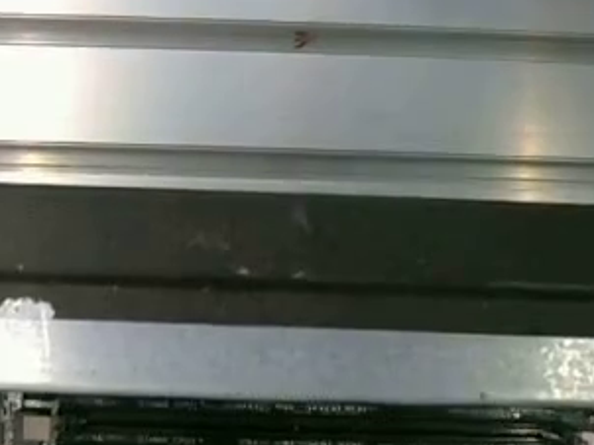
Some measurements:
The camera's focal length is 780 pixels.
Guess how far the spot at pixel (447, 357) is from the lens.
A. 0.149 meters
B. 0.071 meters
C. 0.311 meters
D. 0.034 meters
B. 0.071 meters
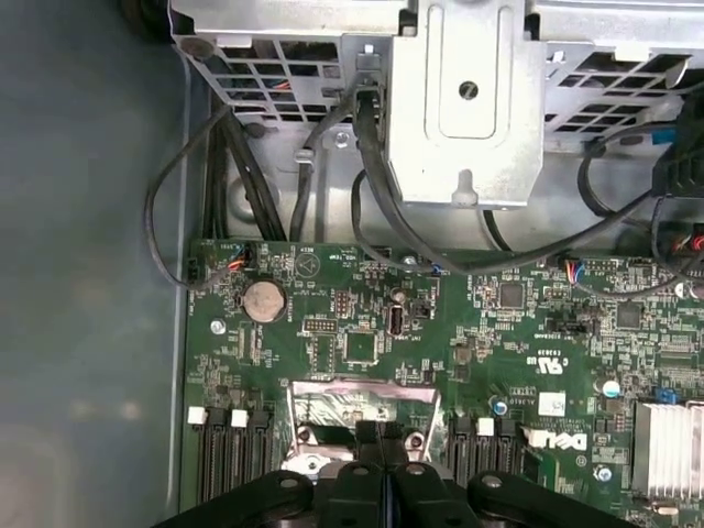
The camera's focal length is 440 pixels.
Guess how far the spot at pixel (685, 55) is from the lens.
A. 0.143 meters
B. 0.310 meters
A. 0.143 meters
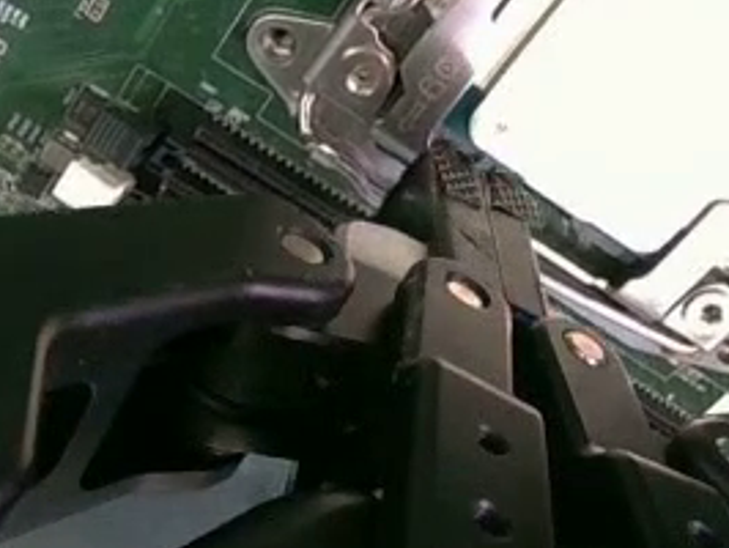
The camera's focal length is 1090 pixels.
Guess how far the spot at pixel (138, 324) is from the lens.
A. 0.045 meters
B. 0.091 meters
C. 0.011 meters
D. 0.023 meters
B. 0.091 meters
